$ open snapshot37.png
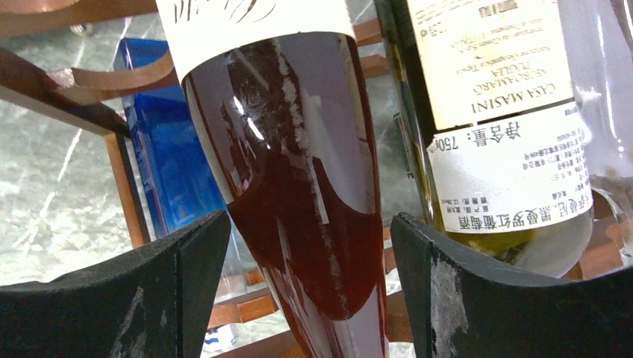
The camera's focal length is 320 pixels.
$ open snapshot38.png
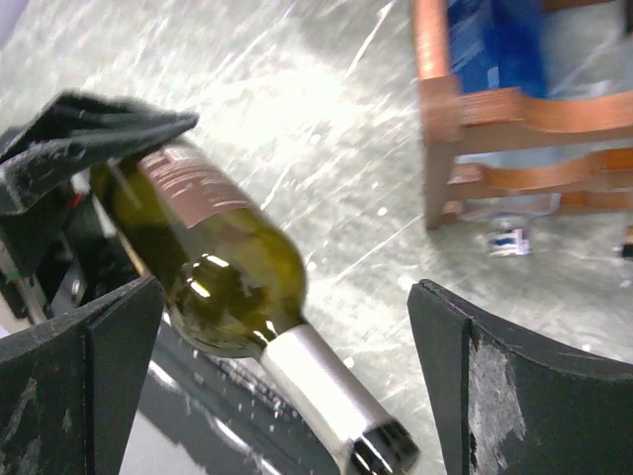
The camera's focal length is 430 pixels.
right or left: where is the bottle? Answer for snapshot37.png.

Right

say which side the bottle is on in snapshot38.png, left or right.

Left

